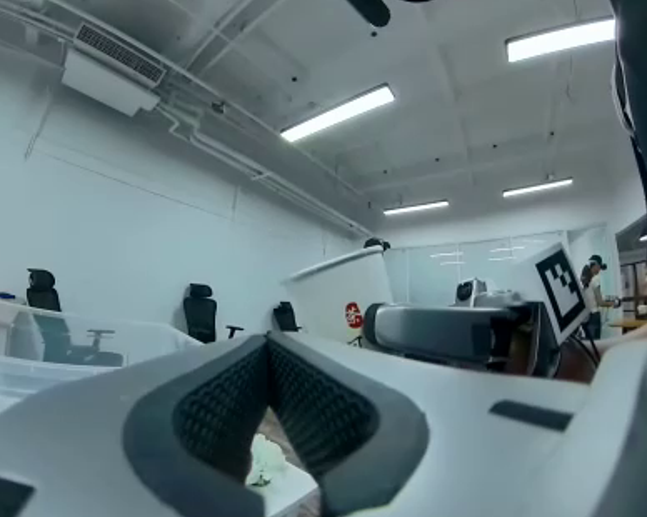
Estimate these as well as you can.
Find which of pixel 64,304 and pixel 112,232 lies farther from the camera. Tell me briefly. Pixel 112,232 is further.
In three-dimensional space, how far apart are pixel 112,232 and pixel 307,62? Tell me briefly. ~2.89 metres
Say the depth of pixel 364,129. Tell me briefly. Approximately 3.65 metres.
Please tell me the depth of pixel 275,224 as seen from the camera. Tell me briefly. Looks like 4.18 metres.
